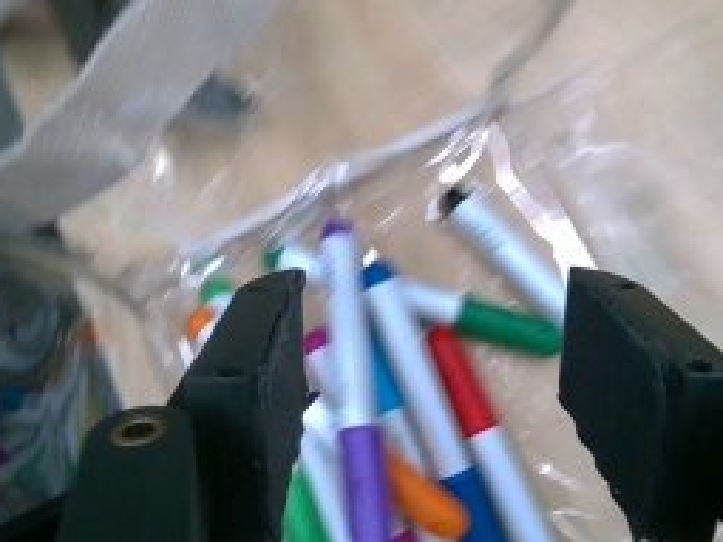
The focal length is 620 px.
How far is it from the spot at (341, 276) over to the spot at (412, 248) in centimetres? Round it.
It's about 4 centimeters.
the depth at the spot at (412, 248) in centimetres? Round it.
It's 28 centimeters away.
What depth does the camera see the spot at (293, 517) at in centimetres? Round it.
24 centimeters or so.
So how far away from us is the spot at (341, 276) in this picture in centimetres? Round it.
Depth: 26 centimeters.
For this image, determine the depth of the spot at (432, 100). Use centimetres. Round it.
Somewhere near 30 centimeters.
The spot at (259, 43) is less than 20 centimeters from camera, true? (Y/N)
N
